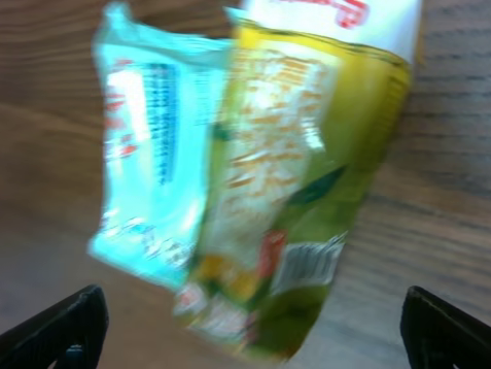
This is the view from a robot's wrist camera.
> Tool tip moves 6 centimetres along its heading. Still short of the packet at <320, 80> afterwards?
No.
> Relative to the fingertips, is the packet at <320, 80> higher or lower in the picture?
The packet at <320, 80> is higher in the picture.
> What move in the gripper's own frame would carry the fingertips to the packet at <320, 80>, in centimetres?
You'd move 2.0 centimetres right, 5.7 centimetres up and 3.0 centimetres forward.
